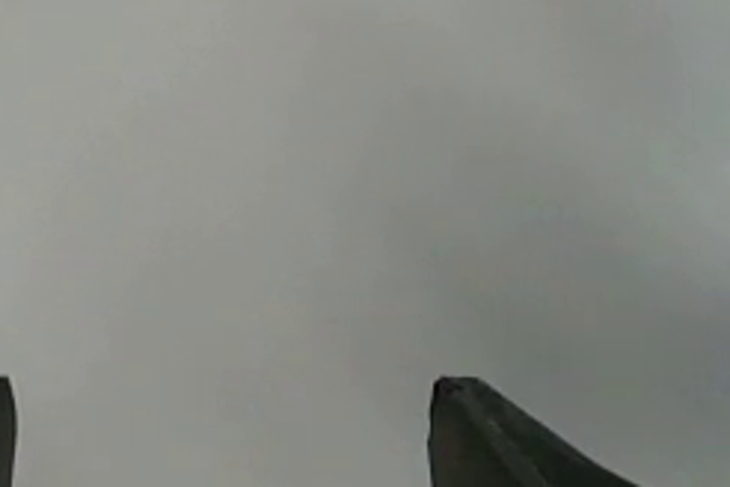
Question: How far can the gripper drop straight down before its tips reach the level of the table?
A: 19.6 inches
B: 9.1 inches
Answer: B

